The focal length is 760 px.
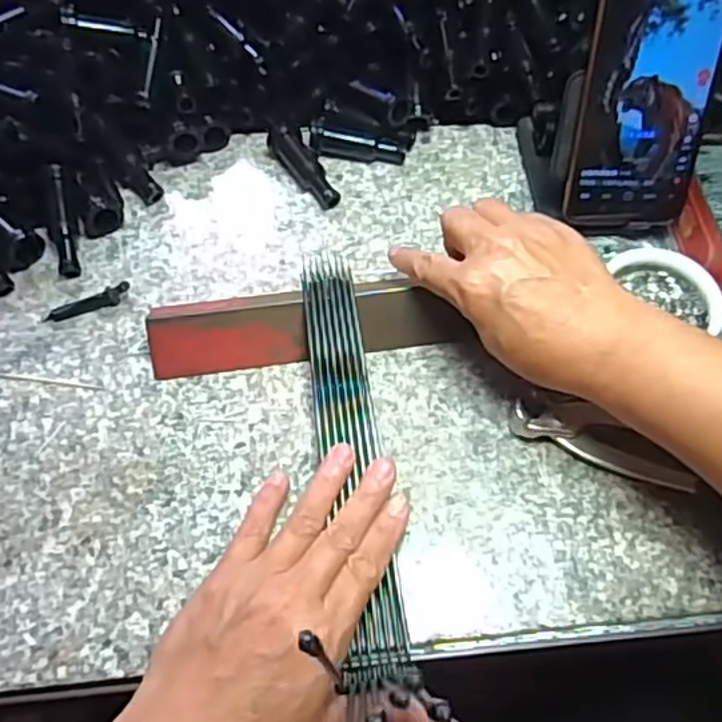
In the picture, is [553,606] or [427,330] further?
[427,330]

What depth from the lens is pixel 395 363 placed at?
0.448 metres

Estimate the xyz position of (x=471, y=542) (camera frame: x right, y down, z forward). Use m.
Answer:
(0.059, 0.094, 0.395)

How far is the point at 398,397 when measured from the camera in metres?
0.437

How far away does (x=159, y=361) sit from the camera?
43.9cm

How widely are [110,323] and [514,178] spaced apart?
287mm

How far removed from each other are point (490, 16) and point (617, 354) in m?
0.288

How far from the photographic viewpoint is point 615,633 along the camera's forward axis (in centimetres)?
37.6

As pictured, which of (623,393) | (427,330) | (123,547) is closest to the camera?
(623,393)

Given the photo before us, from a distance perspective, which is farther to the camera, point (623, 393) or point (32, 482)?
point (32, 482)

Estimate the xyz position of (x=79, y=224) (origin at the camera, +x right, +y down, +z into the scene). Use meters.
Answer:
(-0.176, -0.087, 0.486)

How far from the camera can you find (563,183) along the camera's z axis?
0.468 metres

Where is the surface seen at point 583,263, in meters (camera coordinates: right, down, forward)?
(0.114, -0.050, 0.378)

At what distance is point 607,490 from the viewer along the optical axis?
410 mm

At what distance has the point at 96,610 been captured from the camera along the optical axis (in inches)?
14.88

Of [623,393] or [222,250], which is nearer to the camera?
[623,393]

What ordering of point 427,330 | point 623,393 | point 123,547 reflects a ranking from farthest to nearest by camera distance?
1. point 427,330
2. point 123,547
3. point 623,393

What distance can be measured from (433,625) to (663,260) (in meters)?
0.260

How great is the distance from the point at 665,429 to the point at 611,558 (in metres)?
0.088

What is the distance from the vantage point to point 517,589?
1.255ft

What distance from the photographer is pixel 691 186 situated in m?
0.468

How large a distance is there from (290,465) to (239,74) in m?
0.293

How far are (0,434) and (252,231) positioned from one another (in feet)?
0.633
